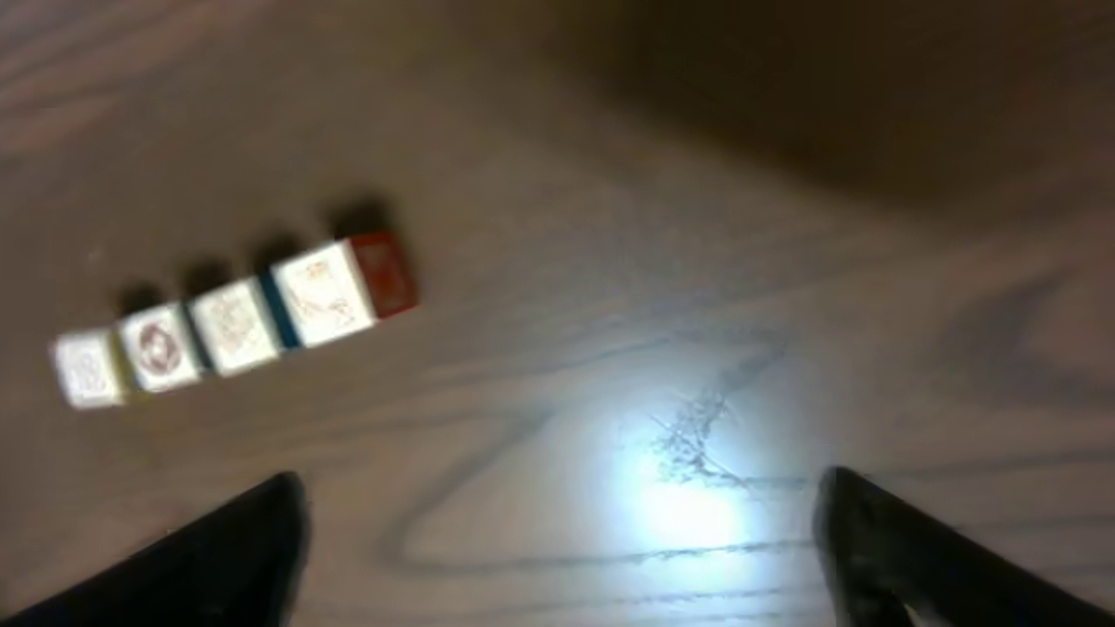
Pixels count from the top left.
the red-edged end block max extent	2.9 cm
